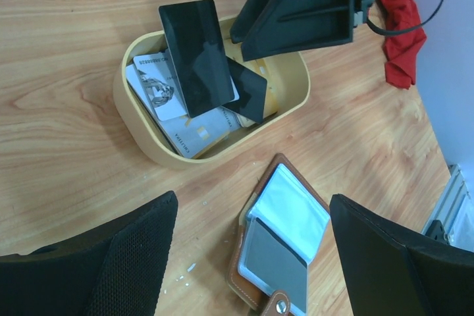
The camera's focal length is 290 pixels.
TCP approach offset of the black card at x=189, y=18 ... 143 millimeters
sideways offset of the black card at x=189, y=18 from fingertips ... 53 millimeters left
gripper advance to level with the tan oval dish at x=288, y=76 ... 192 millimeters
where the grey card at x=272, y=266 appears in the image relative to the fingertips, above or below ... below
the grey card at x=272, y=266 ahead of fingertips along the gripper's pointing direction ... 7 millimeters
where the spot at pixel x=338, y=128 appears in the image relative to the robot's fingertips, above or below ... above
